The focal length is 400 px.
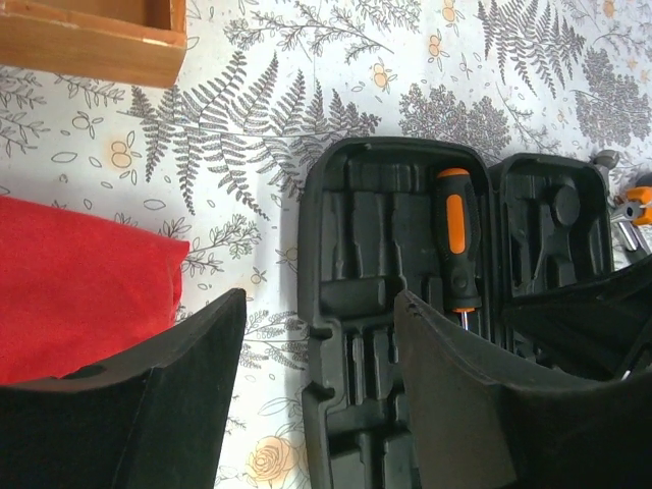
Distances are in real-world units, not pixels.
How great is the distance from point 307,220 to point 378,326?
0.269 feet

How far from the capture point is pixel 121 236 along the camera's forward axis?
0.180 metres

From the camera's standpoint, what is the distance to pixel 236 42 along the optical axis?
0.229 meters

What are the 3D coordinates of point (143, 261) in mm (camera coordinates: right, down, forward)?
(-85, 5, 181)

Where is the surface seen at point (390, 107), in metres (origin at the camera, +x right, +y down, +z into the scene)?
(0.044, -0.101, 0.280)

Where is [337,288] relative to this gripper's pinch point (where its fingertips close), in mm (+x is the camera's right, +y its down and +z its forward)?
(9, 4, 78)

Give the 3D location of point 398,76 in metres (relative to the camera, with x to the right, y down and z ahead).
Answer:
(0.051, -0.125, 0.285)

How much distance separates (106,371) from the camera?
76mm

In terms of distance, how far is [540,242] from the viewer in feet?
1.057

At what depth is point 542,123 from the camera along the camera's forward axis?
36.3cm

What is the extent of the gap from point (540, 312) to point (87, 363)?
257 mm

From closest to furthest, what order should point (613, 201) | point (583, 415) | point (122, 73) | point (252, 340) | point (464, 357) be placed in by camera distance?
point (583, 415) < point (464, 357) < point (122, 73) < point (252, 340) < point (613, 201)

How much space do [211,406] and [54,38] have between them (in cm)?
15.8

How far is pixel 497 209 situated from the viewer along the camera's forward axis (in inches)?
11.40

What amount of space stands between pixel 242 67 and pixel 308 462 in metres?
0.235

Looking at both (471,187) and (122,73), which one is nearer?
(122,73)

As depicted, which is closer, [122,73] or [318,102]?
[122,73]

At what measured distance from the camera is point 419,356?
114 mm

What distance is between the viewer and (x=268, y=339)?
0.767 feet

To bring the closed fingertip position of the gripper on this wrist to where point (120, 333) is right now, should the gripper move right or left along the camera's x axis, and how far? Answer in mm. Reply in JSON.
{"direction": "left", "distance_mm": 85}

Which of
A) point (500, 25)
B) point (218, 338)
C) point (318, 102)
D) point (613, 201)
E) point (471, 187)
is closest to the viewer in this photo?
point (218, 338)

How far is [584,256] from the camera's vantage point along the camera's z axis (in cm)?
33.8

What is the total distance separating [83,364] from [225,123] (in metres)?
0.142

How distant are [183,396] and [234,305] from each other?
0.049m

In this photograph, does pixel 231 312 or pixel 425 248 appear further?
pixel 425 248

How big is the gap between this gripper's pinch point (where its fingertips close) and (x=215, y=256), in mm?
94

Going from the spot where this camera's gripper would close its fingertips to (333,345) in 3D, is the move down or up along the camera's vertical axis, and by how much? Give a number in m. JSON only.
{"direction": "down", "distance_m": 0.037}
